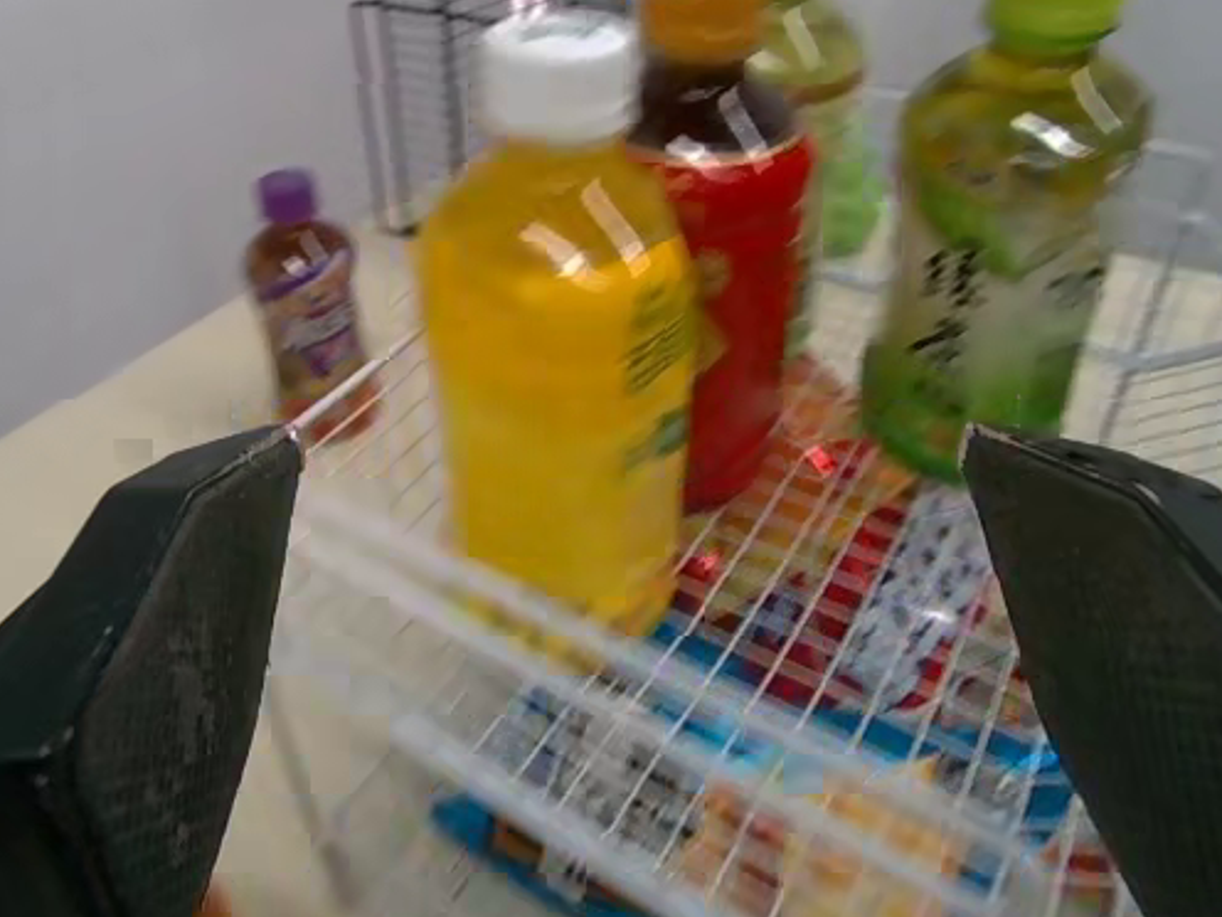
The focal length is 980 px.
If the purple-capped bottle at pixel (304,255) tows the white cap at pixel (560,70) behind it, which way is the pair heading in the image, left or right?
Left.

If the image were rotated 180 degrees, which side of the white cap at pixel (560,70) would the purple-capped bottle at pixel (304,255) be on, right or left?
Right.

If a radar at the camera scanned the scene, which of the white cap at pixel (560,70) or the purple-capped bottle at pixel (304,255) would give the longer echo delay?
The purple-capped bottle.

